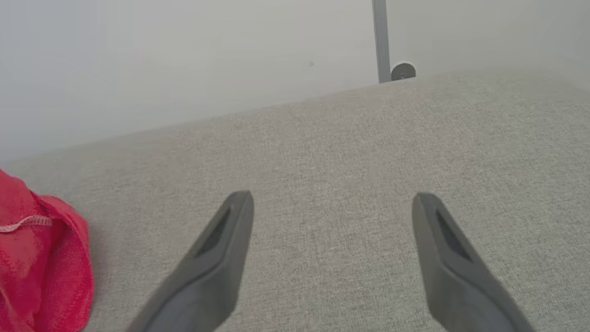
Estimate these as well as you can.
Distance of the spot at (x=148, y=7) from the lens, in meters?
0.529
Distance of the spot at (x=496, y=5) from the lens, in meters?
0.596
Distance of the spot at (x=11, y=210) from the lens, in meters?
0.256
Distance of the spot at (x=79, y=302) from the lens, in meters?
0.251
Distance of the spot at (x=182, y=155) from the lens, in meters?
0.369
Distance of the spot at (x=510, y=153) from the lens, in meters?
0.298
